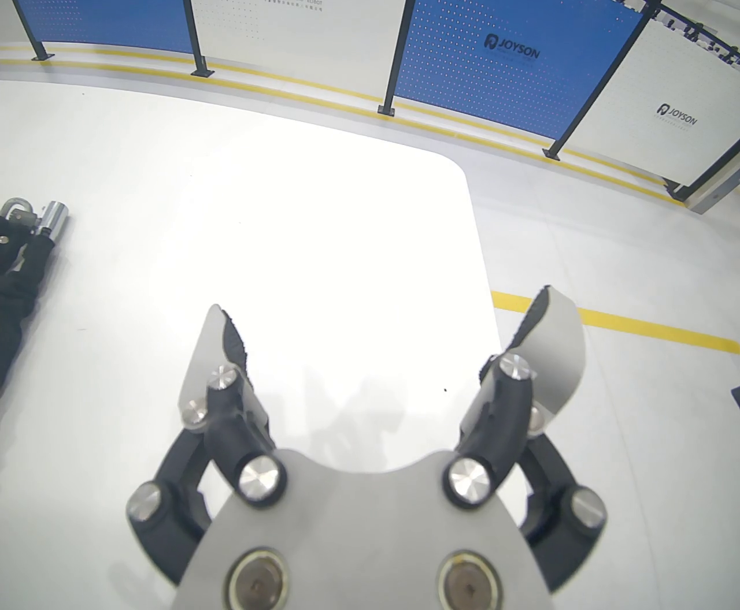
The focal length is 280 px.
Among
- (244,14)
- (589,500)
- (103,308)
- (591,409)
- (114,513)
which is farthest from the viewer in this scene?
(244,14)

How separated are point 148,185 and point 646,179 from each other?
368.2 cm

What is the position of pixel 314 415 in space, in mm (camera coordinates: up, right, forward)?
(-86, -39, 199)

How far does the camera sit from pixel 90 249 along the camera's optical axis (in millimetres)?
233

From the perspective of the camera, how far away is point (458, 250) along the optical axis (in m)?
0.321

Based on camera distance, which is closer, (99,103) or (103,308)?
(103,308)

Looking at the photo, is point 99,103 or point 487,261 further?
point 487,261

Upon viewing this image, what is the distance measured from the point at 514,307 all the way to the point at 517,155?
1.614 m

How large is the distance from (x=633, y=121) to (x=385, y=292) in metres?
3.002

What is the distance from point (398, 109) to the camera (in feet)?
7.407

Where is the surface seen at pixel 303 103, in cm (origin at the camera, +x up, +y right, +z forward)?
(146.4, -49.2, 204.9)

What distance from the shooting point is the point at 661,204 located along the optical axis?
87.95 inches

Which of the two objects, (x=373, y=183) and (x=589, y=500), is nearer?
(x=589, y=500)

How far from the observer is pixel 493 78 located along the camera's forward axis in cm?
198.3

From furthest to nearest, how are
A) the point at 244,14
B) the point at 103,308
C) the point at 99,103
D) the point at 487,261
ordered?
1. the point at 244,14
2. the point at 487,261
3. the point at 99,103
4. the point at 103,308

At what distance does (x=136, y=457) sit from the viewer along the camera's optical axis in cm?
16.4

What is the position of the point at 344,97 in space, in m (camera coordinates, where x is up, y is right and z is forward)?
(1.599, -0.196, 2.184)

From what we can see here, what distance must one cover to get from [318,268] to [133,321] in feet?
0.513

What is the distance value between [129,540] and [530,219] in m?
2.083

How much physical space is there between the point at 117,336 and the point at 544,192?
2424mm

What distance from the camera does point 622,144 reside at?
2.137 meters

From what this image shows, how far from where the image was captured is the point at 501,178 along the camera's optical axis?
196.6 cm

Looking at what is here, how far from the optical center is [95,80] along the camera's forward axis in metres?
1.773
